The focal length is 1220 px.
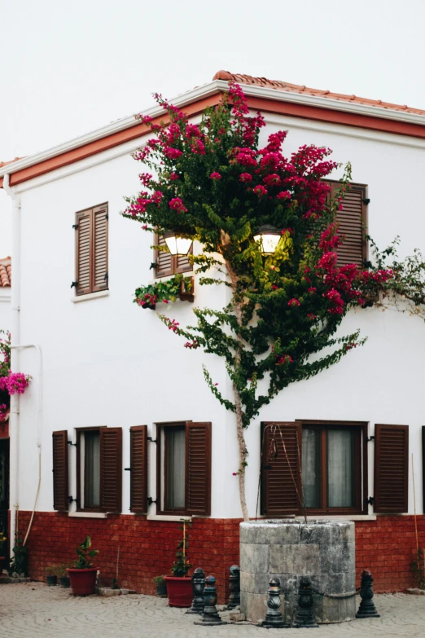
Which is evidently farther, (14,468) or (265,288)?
(14,468)

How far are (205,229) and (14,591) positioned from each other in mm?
6665

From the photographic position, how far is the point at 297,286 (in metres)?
16.4

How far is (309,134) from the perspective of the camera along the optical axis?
58.3ft

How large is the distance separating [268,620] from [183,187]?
19.8 ft

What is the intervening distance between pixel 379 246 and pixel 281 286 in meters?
2.53

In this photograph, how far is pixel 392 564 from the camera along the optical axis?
1761cm

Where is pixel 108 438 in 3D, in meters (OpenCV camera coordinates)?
(-1.60, 1.84, 18.83)

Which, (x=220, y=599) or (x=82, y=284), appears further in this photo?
(x=82, y=284)

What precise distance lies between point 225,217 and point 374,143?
317 centimetres

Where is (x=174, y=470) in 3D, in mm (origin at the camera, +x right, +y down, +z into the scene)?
(-547, 2188, 17688)

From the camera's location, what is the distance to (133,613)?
15789 millimetres

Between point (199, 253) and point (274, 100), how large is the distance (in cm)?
240

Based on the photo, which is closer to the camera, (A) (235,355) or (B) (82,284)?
(A) (235,355)

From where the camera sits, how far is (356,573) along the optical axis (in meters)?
17.2

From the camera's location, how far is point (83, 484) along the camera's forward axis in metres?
19.7

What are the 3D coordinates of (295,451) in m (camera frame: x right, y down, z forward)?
(1.15, 1.81, 16.80)

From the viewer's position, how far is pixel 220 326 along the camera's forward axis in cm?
1662

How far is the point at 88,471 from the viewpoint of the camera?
1969 cm

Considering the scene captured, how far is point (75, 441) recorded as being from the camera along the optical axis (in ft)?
65.2

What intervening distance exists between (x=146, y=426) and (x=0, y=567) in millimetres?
4185
